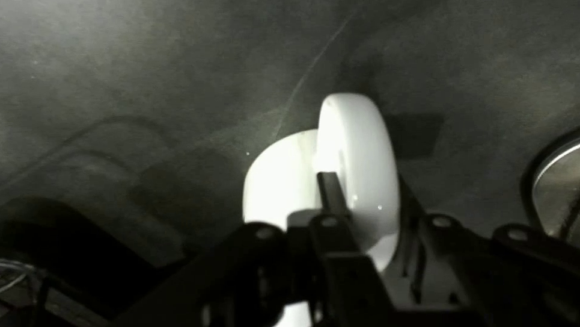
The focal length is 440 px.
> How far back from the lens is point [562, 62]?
205 mm
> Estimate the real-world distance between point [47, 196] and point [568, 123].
281 mm
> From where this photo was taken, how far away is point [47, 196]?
244 mm
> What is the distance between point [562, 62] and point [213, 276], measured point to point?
192 mm
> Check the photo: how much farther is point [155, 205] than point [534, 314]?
168 mm
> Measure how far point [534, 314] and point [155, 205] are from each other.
208 mm
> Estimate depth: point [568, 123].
229 mm
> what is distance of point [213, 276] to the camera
100 mm
